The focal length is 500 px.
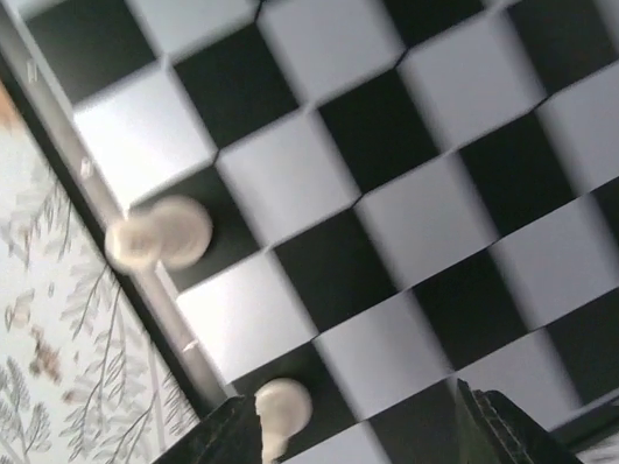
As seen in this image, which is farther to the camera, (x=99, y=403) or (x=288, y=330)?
(x=99, y=403)

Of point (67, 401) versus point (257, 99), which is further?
point (67, 401)

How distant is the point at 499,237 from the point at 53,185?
0.486ft

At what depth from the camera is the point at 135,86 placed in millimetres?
156

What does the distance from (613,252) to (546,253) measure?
22 millimetres

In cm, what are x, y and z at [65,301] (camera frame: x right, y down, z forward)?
(-8.3, 2.4, 17.9)

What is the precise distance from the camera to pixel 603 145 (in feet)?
0.48

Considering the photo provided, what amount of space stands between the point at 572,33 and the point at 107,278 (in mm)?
170

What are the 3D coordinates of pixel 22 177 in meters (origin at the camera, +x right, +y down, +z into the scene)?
(-0.095, -0.018, 0.177)

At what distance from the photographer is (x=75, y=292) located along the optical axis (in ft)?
0.59

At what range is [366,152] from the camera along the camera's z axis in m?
0.15

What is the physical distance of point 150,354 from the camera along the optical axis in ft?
0.59

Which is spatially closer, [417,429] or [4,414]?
[417,429]

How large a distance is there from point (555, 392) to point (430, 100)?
10.1 centimetres

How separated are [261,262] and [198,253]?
19mm

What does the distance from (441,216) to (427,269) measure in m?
0.02

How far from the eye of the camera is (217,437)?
75mm

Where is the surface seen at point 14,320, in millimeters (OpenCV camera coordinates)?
(-101, 30, 181)

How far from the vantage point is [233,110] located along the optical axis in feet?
0.51

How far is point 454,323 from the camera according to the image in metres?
0.15

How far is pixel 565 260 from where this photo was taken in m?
0.15
